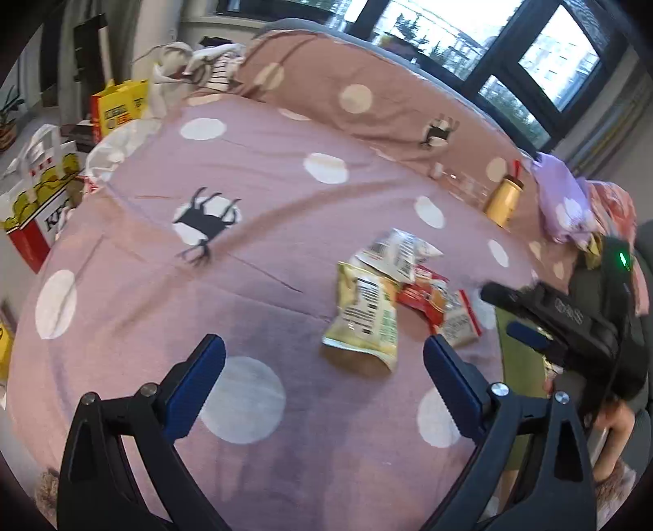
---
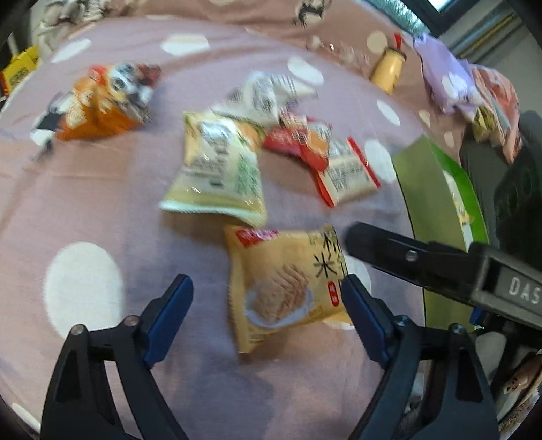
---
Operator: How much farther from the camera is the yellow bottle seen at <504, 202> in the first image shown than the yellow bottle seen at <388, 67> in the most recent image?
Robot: 0.121m.
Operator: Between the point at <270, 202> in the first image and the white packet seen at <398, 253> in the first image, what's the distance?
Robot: 0.152m.
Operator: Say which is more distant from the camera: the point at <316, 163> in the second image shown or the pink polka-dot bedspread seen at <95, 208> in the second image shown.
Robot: The point at <316, 163> in the second image shown.
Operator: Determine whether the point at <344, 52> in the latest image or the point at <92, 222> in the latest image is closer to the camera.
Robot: The point at <92, 222> in the latest image.
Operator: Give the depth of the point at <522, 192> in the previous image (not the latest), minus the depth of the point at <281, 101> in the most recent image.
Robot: 0.334m.
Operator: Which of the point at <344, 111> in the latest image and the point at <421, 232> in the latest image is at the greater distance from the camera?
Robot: The point at <344, 111> in the latest image.
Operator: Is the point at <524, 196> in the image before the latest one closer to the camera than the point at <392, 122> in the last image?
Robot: No.
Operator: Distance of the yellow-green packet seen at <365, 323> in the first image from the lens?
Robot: 0.221m.
